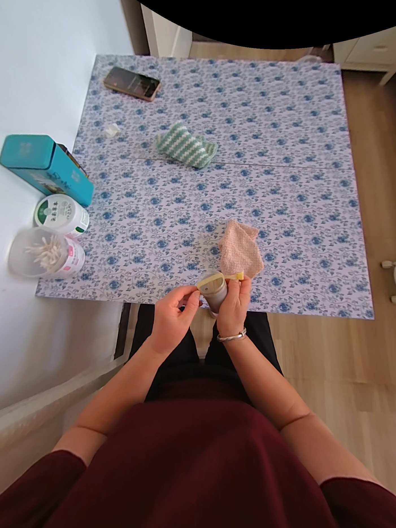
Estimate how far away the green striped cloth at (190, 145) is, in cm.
45.3
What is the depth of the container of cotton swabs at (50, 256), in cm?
38.3
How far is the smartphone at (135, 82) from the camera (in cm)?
52.4
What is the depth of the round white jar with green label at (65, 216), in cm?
41.2
